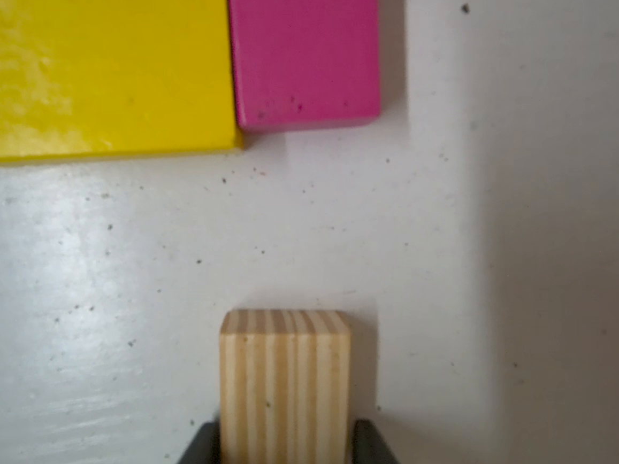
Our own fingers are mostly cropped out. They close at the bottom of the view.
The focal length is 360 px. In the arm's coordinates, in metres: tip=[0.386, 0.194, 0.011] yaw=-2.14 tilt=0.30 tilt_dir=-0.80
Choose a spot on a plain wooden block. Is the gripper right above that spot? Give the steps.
Plain wooden block: at (287, 396)
Spot straight below the gripper: (284, 444)
Offset right in the image: about 0.000 m
Offset up in the image: about 0.020 m
Image right, in the arm's axes = (cos(yaw), sin(yaw)) = (cos(-2.14), sin(-2.14)) = (-0.539, -0.842)
Image up, in the arm's axes = (-sin(yaw), cos(yaw)) = (0.842, -0.539)
Move = offset right * image right + offset up * image up = 0.000 * (-0.539, -0.842) + 0.020 * (0.842, -0.539) = (0.017, -0.011) m
New position = tip + move = (0.386, 0.194) + (0.017, -0.011) = (0.403, 0.183) m
Distance to move = sqrt(0.017^2 + (-0.011)^2) = 0.02025 m
Lined up (within 0.02 m)? 0.02025 >= 0.02, so no
